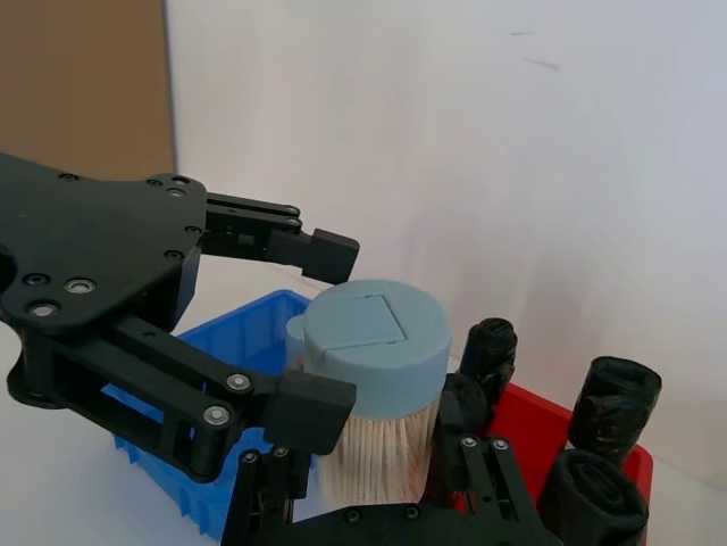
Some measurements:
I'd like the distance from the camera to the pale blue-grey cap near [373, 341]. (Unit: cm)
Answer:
11.2 cm
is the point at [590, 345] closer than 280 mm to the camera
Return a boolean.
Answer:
False
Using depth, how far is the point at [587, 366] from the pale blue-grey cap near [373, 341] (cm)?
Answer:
45.4 cm
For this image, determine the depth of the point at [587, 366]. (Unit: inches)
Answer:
19.1 in
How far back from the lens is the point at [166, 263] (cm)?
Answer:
13.4 cm
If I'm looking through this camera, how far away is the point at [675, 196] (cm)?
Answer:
39.1 cm
